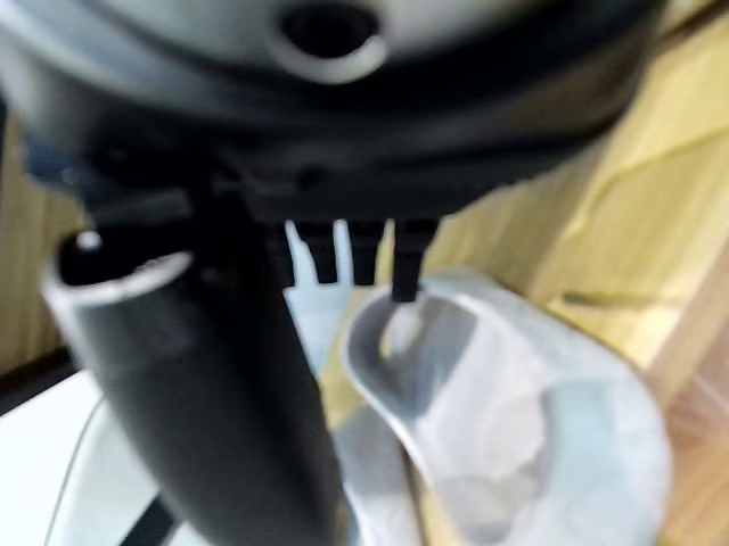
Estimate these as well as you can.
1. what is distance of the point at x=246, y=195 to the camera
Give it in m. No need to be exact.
About 0.06 m from the camera.
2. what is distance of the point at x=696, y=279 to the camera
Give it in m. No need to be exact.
About 0.10 m from the camera.
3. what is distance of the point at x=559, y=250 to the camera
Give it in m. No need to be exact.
About 0.17 m from the camera.
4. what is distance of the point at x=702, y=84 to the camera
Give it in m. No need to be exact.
About 0.11 m from the camera.
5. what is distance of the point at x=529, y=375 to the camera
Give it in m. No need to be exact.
About 0.14 m from the camera.
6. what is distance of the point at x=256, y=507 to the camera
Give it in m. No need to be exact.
About 0.07 m from the camera.
